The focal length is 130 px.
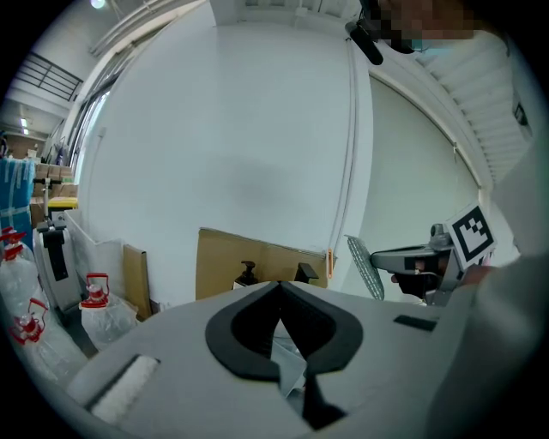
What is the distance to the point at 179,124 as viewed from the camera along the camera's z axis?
485 millimetres

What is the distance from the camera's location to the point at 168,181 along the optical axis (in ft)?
1.657

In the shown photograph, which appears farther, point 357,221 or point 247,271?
point 357,221

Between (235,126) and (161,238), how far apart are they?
65.0cm

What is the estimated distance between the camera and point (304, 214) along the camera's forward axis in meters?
0.540

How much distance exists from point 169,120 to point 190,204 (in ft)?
1.660

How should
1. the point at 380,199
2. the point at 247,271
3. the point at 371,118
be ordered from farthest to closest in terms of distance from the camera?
1. the point at 380,199
2. the point at 371,118
3. the point at 247,271

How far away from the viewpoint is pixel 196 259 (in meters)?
0.531

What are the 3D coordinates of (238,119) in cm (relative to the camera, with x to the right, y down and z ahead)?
(-17.1, -45.5, 49.9)

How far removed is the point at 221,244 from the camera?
522 millimetres

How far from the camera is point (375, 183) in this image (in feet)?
2.081

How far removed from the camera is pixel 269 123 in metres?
0.507

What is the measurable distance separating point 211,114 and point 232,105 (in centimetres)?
11.4

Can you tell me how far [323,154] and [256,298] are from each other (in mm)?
609

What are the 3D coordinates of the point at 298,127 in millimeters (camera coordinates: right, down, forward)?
(108, -415, 513)

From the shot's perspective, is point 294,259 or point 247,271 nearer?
point 247,271

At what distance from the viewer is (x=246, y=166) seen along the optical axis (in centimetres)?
51.7
